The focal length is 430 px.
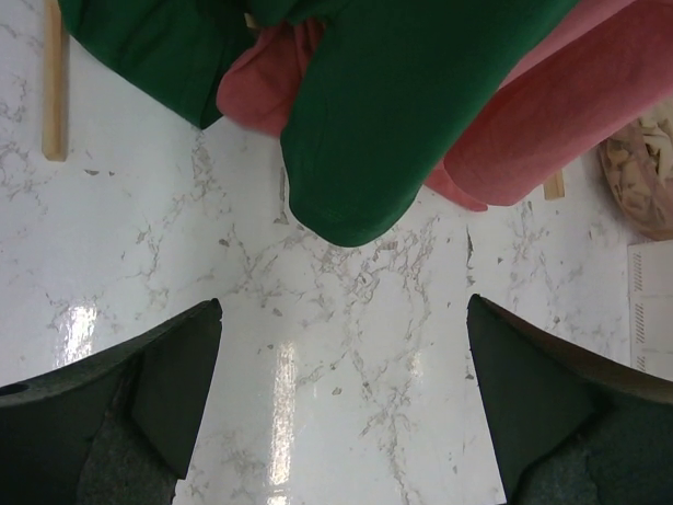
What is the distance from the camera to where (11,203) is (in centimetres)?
35.1

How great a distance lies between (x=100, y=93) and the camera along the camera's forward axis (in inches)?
15.18

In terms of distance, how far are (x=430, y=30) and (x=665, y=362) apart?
659 millimetres

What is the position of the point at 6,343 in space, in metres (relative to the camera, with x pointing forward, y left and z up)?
(0.339, 0.259, -0.071)

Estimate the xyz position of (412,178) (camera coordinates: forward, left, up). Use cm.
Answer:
(22.1, -3.9, 3.8)

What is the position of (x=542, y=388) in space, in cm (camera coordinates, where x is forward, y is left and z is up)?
(9.0, -4.4, -2.9)

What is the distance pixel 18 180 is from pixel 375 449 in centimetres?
41.7

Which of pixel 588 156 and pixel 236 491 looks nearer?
pixel 236 491

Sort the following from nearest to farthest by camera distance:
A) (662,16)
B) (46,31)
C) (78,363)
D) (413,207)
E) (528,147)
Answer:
(78,363)
(662,16)
(528,147)
(46,31)
(413,207)

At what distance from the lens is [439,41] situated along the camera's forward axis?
0.169m

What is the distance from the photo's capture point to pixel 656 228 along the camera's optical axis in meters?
0.621

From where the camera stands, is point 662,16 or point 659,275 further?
point 659,275

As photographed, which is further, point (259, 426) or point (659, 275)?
point (659, 275)

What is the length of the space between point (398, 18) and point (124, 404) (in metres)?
0.177

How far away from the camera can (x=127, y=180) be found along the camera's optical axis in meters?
0.387

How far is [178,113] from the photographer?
1.318ft

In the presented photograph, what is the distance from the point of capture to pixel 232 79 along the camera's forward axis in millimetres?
400

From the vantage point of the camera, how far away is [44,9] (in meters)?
0.363

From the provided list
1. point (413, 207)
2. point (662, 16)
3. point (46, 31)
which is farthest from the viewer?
point (413, 207)

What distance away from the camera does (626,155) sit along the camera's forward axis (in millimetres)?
581

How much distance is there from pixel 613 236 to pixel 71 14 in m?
0.733

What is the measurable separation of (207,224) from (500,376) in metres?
0.345

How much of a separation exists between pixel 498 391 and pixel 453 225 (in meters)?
0.431
